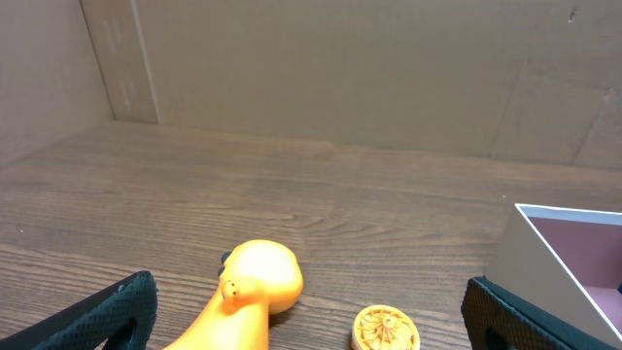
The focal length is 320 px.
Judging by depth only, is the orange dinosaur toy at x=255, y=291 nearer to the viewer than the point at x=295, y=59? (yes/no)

Yes.

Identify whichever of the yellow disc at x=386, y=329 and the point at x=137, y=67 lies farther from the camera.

The point at x=137, y=67.

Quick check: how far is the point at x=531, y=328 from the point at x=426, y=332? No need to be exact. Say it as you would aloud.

Two hundred thirty-four millimetres.

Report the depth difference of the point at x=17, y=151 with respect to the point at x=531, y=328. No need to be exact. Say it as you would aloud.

Four hundred fifty-one millimetres.

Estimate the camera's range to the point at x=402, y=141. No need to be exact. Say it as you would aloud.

Five hundred ninety-seven millimetres.

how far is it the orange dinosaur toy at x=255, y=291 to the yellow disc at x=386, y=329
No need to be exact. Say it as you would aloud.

One hundred nine millimetres.

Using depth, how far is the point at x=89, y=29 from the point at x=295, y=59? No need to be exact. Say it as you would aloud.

Three hundred ninety-five millimetres.

